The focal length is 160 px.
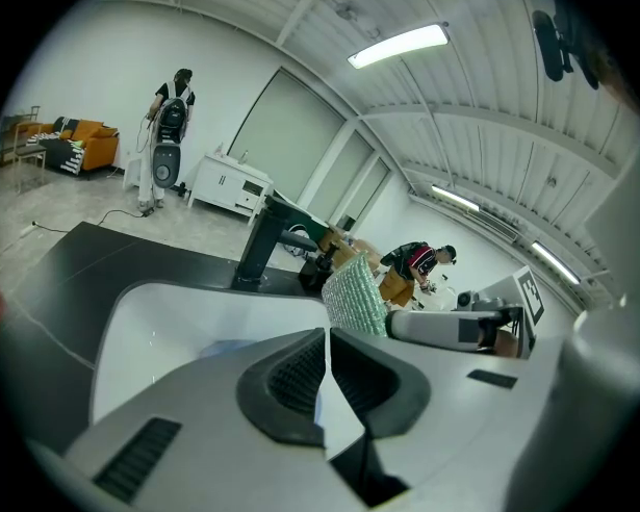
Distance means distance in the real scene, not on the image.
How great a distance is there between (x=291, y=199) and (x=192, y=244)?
210.5cm

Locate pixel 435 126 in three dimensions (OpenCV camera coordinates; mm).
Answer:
(1523, -1724, 1413)

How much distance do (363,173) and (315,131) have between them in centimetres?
141.0

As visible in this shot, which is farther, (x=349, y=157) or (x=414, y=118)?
(x=349, y=157)

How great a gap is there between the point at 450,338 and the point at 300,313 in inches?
13.17

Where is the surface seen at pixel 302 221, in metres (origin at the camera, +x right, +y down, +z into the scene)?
(-0.282, -0.554, 2.444)

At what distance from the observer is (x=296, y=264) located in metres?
2.152

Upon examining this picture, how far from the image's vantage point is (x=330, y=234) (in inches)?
116.29

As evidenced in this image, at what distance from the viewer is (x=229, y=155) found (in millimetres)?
2065

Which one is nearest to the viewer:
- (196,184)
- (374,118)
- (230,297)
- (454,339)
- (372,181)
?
(454,339)

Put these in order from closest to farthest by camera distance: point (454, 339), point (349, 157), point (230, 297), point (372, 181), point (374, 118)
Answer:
point (454, 339) → point (230, 297) → point (374, 118) → point (349, 157) → point (372, 181)

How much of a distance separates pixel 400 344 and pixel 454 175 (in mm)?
3791

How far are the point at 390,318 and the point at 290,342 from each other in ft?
0.274

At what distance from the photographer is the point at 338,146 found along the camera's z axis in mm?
2647

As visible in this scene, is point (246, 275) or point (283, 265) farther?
point (283, 265)

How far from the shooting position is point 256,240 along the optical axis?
274 mm

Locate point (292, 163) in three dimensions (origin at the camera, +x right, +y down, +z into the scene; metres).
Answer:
(-0.503, -1.689, 2.611)

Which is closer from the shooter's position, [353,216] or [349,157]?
[349,157]

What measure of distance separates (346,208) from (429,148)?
225.9cm

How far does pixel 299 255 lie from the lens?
2376 mm

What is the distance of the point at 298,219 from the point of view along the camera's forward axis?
2.373 meters

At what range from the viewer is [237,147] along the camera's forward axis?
80.75 inches

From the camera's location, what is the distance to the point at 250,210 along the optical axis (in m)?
2.215
